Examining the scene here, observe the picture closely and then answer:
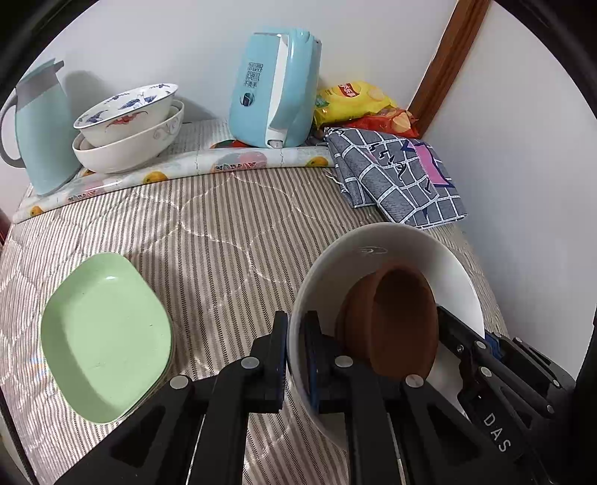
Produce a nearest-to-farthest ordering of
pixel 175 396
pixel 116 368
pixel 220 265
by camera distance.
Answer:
pixel 175 396
pixel 116 368
pixel 220 265

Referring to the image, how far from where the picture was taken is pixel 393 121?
0.352 m

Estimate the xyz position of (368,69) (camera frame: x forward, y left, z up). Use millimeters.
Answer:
(375, -170, 442)

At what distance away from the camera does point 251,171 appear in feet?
1.045

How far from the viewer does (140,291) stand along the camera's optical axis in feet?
0.563

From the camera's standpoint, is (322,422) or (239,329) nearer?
(322,422)

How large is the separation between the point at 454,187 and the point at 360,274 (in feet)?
1.346

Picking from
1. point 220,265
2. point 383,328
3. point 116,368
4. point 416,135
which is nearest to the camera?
point 383,328

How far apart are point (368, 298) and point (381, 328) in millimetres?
43

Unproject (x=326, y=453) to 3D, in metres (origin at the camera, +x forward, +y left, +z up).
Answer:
(0.159, -0.030, -0.184)

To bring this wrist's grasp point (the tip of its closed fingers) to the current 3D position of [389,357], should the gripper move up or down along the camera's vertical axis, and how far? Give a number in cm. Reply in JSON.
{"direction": "down", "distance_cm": 2.0}

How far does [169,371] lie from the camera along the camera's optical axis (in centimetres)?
16.9

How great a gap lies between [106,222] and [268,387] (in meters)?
0.299

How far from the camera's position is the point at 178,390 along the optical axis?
0.198ft

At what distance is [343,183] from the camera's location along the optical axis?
1.087 feet

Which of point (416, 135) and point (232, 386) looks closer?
point (232, 386)

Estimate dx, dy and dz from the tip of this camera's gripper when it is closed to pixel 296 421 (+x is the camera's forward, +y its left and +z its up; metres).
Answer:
(0.042, -0.002, -0.113)

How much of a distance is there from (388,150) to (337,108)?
129mm

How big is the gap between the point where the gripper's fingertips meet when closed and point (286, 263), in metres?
0.127

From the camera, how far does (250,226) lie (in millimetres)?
269

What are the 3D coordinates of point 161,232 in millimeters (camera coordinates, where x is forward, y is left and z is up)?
(237, 157, 31)

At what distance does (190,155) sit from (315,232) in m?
0.212

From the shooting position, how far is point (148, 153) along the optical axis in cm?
24.5

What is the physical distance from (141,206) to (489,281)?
71.6cm

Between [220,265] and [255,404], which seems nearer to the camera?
[255,404]

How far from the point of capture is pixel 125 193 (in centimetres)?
25.2

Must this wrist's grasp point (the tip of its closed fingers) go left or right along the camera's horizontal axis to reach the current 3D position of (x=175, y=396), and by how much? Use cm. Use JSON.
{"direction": "left", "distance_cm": 3.8}
